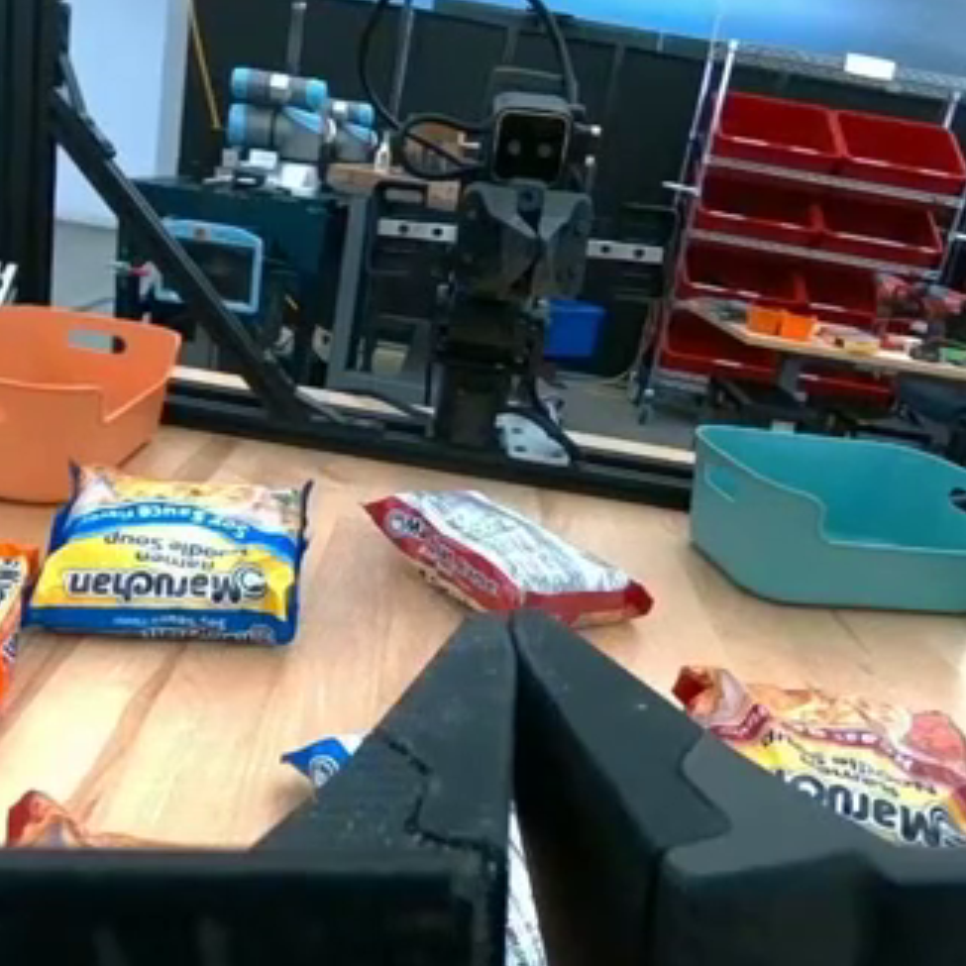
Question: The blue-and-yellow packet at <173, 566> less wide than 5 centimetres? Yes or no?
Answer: No.

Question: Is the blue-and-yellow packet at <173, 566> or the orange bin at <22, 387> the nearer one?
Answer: blue-and-yellow packet

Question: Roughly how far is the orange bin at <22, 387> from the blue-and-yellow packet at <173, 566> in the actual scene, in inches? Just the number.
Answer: 6.5

